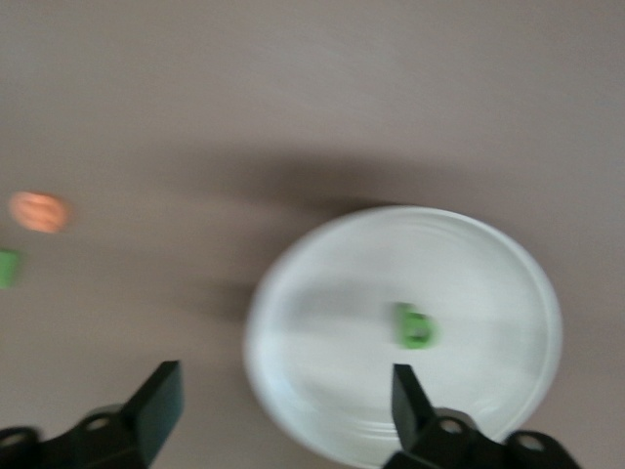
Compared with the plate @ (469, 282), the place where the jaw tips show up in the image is lower.
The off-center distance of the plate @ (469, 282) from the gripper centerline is 4.5 inches to the right.
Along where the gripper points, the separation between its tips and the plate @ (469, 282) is 3.4 inches.
